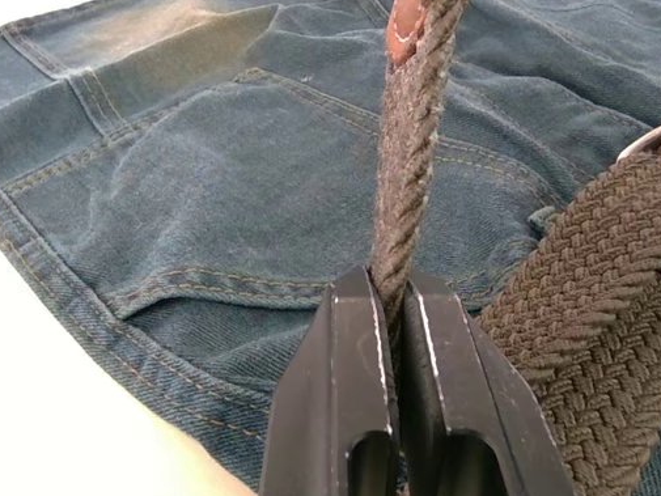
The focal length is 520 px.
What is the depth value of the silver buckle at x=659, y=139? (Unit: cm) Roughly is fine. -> 16
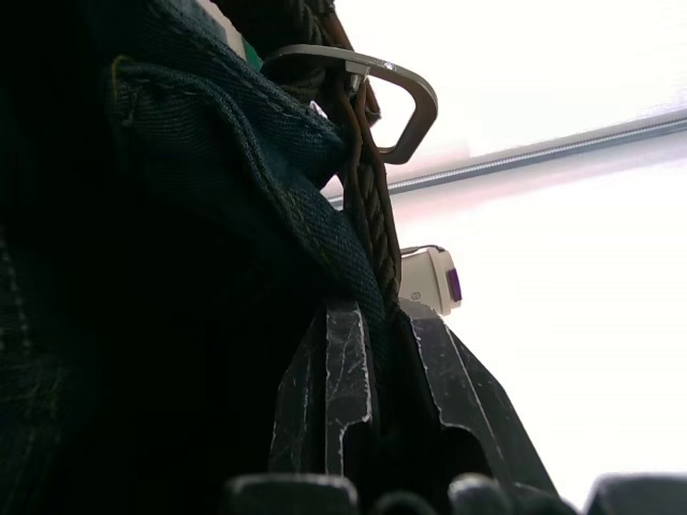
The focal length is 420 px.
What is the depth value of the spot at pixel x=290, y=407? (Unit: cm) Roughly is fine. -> 6
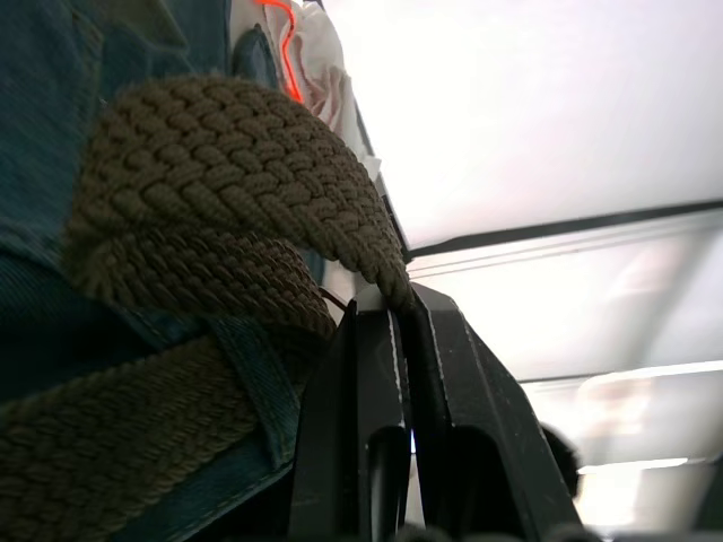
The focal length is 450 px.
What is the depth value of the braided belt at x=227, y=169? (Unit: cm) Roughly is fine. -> 7
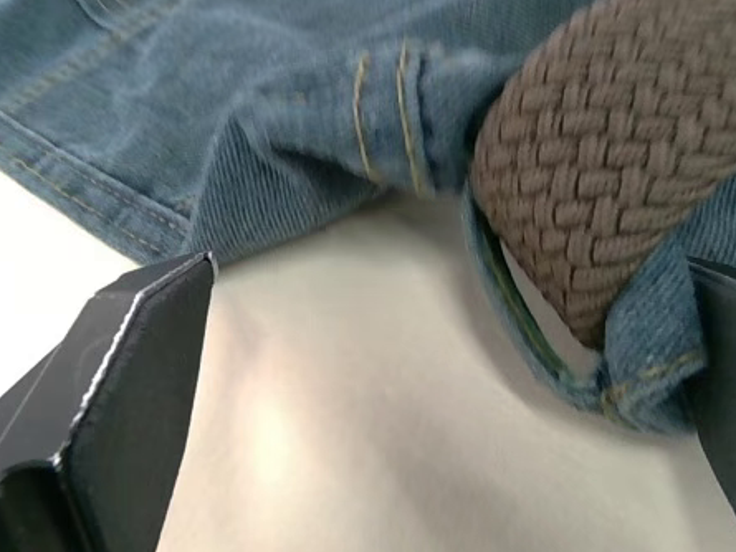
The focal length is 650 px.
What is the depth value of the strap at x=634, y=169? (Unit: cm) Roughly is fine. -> 9
